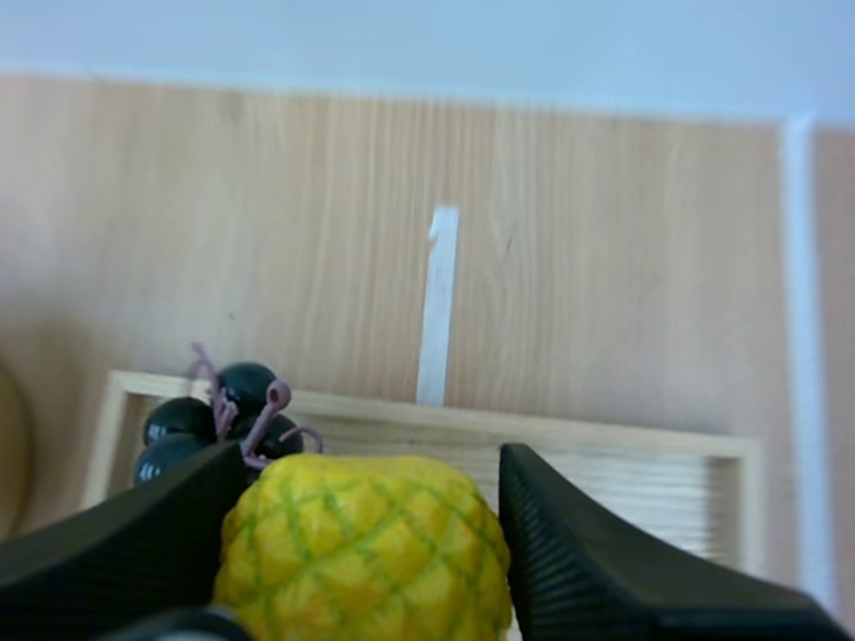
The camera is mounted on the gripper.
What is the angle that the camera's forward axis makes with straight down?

11°

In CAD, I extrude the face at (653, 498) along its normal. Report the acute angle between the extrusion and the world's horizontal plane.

90°

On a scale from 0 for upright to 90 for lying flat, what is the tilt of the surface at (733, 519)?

8°

